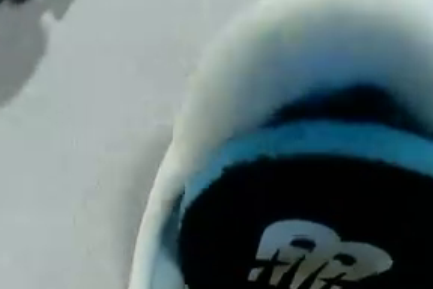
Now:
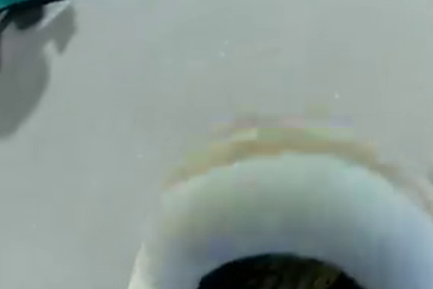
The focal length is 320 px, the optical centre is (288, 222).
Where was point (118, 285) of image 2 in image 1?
[120, 239]
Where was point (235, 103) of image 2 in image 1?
[238, 56]
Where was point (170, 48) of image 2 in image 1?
[171, 9]
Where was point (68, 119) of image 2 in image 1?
[68, 81]
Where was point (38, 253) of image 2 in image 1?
[36, 215]
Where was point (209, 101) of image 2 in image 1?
[212, 55]
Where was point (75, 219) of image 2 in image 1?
[76, 176]
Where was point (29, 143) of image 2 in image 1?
[27, 108]
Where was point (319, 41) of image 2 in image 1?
[318, 0]
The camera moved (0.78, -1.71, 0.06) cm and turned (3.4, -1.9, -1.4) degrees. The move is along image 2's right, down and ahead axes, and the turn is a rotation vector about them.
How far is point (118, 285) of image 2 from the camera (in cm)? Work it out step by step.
In image 1: (120, 239)
Lens distortion: too large to triangulate
Depth by eye ≈ 14.3 cm
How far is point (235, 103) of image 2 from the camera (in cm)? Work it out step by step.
In image 1: (238, 56)
Lens distortion: too large to triangulate
Depth by eye ≈ 15.3 cm
